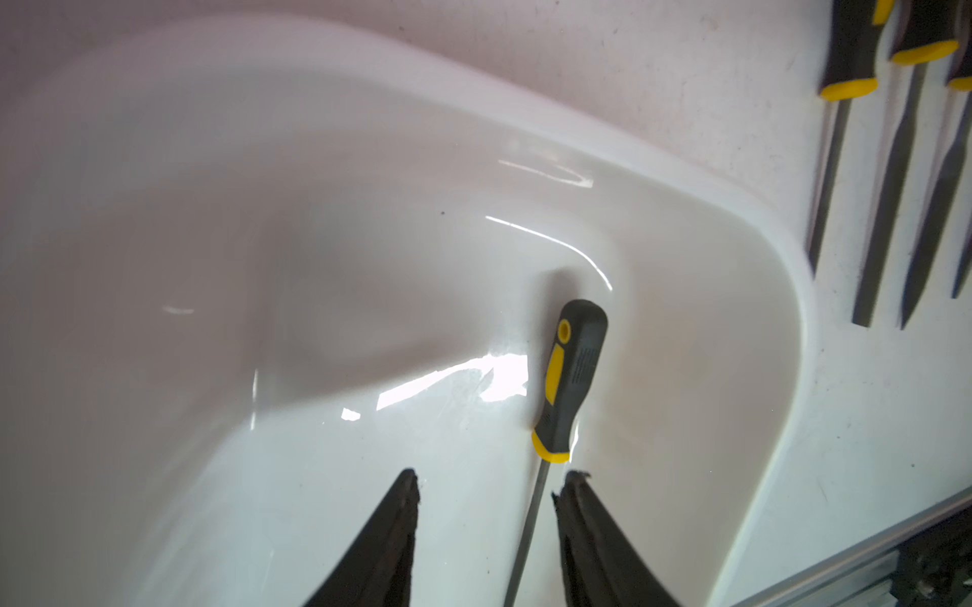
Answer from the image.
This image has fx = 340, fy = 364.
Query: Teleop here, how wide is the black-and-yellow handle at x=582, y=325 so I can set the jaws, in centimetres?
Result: 1.6cm.
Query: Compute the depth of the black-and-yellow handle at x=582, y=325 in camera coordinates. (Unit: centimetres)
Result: 11.8cm.
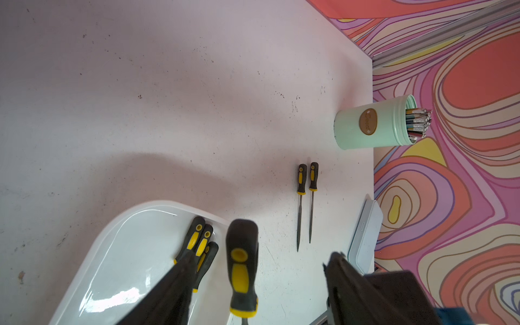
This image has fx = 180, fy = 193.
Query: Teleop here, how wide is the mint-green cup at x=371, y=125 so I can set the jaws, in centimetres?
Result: 9.6cm.
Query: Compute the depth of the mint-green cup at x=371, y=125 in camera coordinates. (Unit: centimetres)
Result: 41.7cm.
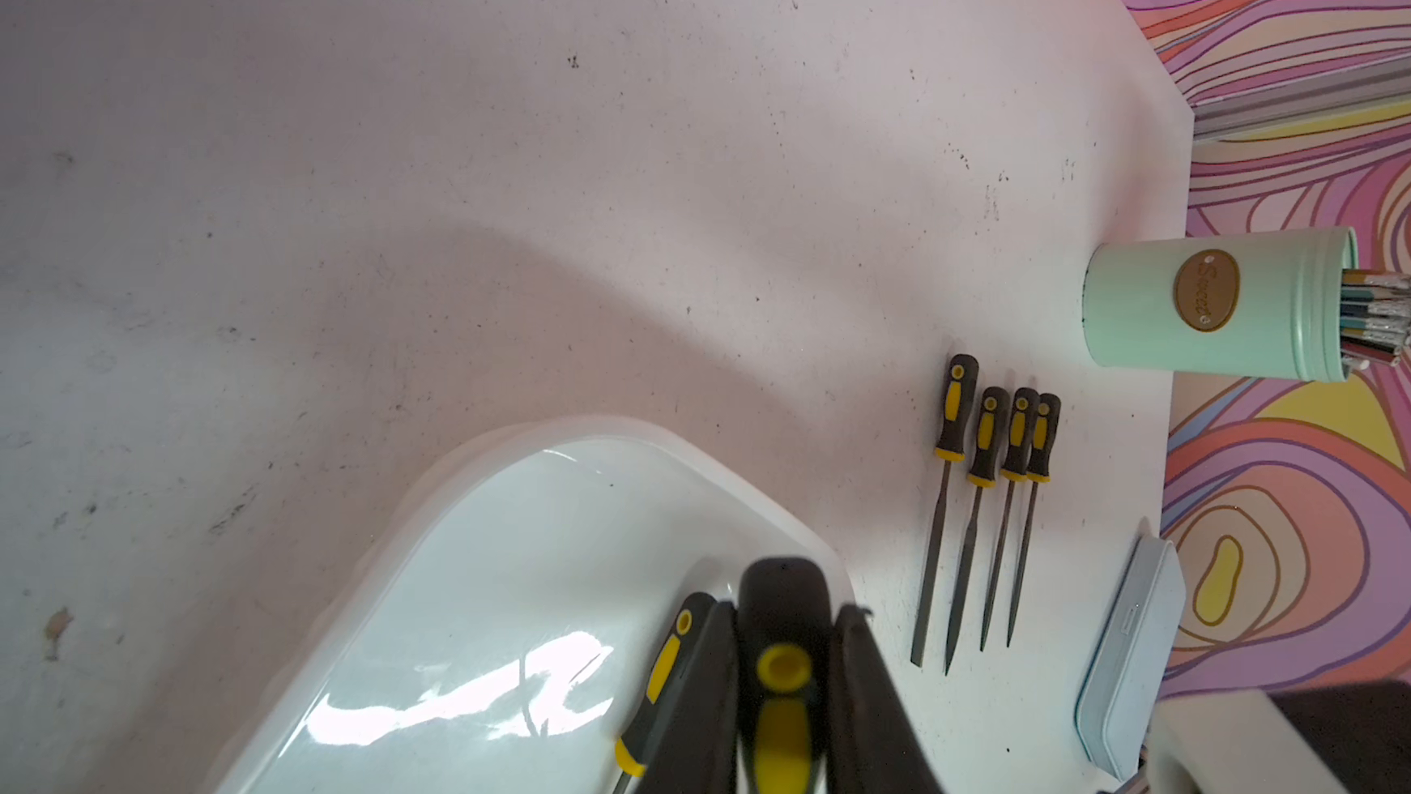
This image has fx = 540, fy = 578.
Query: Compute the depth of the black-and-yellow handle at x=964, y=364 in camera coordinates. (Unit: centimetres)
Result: 33.2cm.
